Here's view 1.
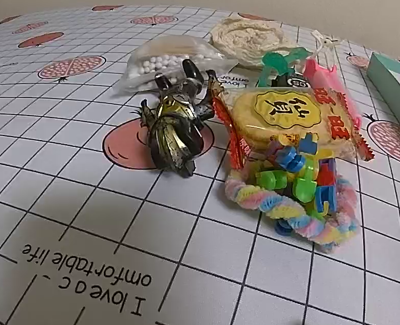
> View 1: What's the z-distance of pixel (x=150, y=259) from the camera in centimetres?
13.2cm
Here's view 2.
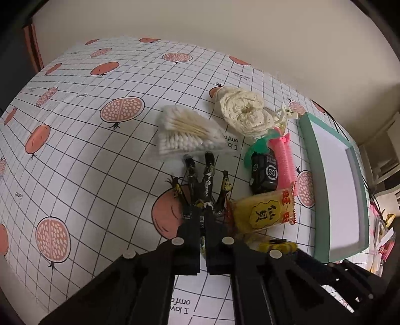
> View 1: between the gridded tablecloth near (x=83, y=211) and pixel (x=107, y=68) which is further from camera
Pixel (x=107, y=68)
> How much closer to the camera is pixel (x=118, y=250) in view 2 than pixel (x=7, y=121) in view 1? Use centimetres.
9.7cm
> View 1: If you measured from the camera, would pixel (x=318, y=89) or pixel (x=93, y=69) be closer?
Pixel (x=318, y=89)
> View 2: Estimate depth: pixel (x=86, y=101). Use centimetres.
19.7cm
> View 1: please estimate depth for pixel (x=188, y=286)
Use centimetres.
12.3cm
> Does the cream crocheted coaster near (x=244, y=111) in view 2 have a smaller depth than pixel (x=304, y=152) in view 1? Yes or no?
No
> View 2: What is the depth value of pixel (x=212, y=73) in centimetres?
28.4cm
